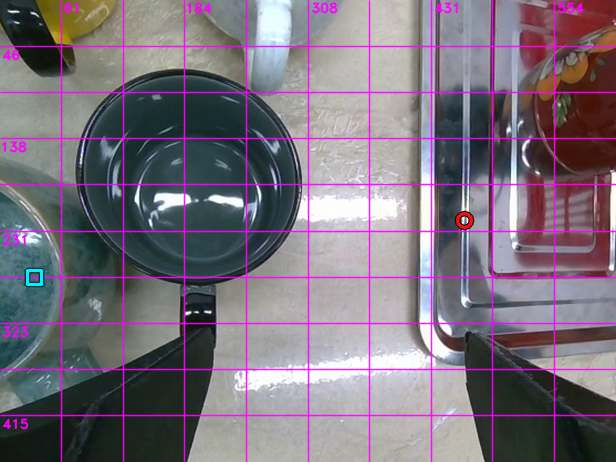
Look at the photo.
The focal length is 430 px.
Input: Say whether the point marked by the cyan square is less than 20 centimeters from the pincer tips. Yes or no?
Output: yes
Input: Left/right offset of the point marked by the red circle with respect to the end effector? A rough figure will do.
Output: 9 centimeters to the right
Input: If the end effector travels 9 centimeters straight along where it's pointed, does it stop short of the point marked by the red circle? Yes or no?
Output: yes
